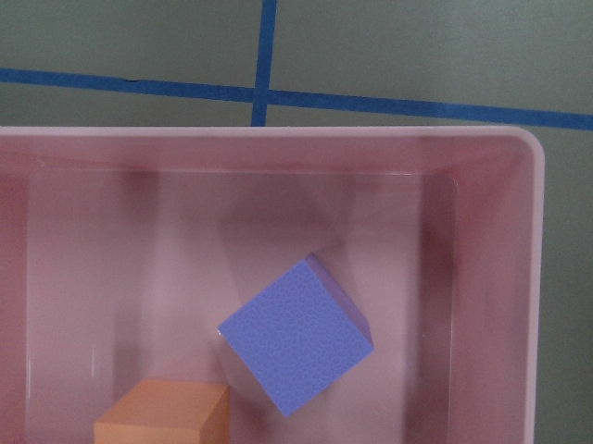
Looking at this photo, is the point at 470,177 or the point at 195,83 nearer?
the point at 470,177

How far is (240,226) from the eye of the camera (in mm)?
292

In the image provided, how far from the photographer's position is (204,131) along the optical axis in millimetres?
191

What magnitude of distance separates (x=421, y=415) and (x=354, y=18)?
267mm

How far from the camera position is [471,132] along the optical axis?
0.18 m

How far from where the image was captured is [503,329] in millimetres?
203

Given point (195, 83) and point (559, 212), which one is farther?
point (195, 83)

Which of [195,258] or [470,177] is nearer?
[470,177]

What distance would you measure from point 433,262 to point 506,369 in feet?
0.29

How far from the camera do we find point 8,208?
0.30 m

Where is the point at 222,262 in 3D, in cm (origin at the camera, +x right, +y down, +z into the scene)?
(-5.1, 2.9, 29.4)

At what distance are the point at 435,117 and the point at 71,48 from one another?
26.1 centimetres

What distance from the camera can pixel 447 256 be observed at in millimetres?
277

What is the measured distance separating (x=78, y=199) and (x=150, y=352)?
0.397 feet

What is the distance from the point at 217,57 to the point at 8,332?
0.797 feet

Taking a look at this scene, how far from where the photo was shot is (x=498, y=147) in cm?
19.4

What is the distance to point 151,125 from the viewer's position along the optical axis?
0.990 feet

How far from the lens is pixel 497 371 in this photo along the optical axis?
20.9 cm

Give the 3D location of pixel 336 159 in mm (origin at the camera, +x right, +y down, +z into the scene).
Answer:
(23, -35, 242)

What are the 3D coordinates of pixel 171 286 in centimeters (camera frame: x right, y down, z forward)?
(-8.7, 4.6, 29.8)

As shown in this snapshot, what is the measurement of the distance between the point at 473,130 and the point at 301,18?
0.16 metres
